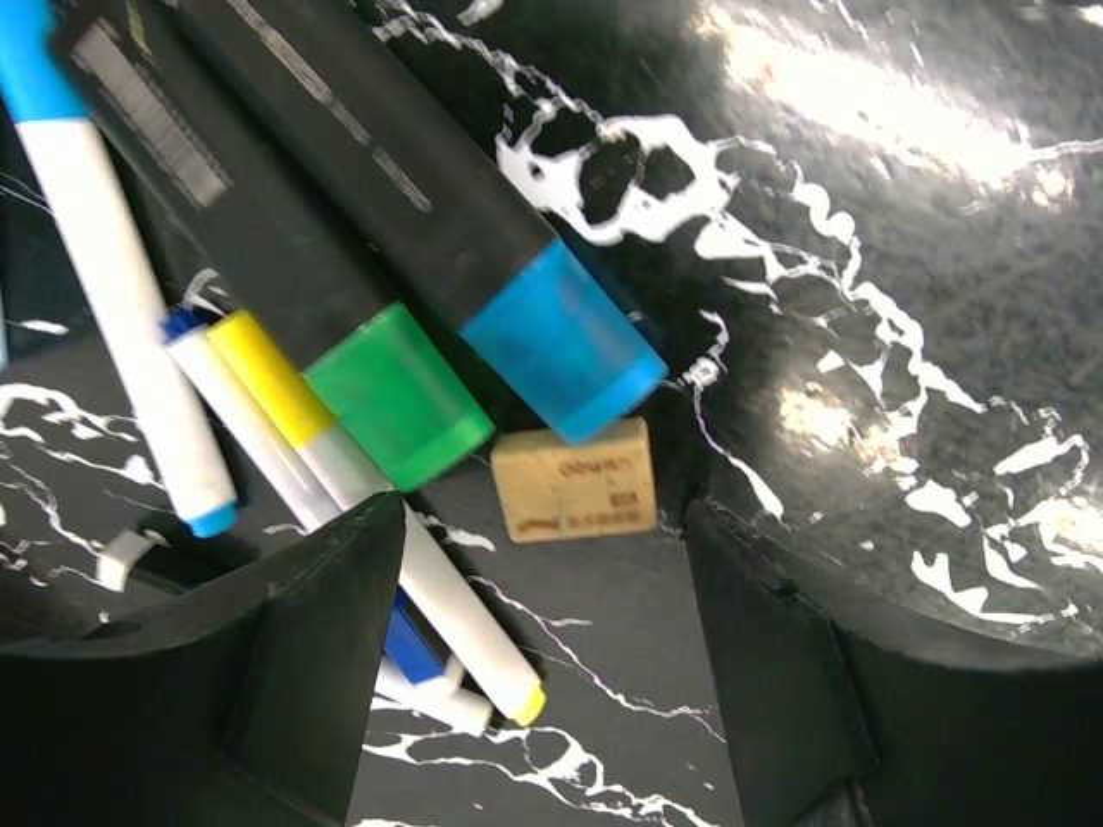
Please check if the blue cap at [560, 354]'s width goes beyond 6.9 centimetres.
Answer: No
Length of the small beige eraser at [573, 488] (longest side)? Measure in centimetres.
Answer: 3.3
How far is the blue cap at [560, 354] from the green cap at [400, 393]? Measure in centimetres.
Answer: 3.4
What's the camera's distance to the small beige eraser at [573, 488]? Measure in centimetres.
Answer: 14.1
